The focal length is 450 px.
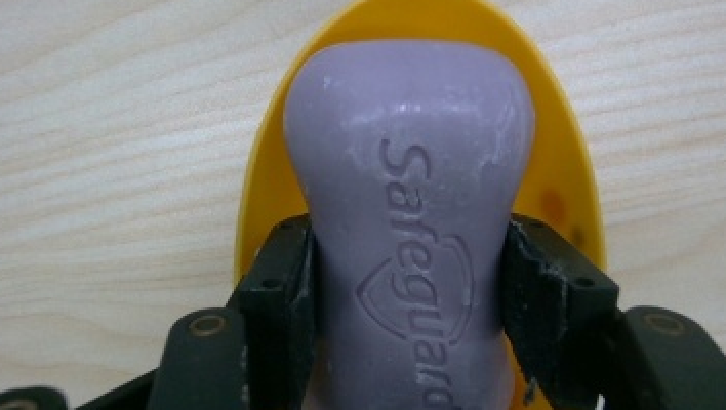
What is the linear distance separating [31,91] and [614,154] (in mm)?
192

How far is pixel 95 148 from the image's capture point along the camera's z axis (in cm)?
14.8

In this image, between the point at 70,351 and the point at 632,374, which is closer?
the point at 632,374

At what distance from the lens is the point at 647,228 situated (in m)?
0.14

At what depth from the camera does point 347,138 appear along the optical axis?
71 millimetres

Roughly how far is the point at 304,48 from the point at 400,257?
91 mm

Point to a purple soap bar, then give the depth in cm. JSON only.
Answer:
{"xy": [409, 232], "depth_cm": 7.4}

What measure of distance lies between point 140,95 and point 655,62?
6.61 inches

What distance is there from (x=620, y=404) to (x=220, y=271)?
0.12 meters

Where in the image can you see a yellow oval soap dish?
(419, 21)

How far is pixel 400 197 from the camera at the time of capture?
72mm

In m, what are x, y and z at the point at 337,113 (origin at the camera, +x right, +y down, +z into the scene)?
(-0.004, -0.015, 0.072)

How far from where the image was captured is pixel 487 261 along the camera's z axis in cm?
8.1

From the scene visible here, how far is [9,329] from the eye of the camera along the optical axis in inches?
5.87

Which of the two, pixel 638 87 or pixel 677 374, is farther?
pixel 638 87

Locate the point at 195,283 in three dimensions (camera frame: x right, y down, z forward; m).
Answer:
(-0.055, 0.026, 0.147)

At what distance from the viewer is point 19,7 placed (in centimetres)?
14.8

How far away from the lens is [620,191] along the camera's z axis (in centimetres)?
14.4
